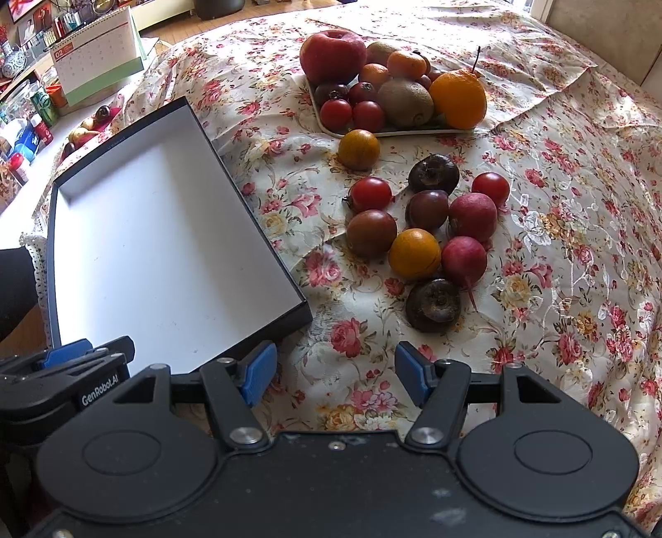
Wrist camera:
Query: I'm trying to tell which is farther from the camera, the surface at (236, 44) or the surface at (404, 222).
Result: surface at (236, 44)
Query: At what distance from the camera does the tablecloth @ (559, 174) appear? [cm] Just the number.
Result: 27.1
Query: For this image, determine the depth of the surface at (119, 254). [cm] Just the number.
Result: 25.0
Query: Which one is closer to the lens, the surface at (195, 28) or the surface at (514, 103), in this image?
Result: surface at (514, 103)
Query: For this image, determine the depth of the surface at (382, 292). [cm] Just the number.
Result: 22.2
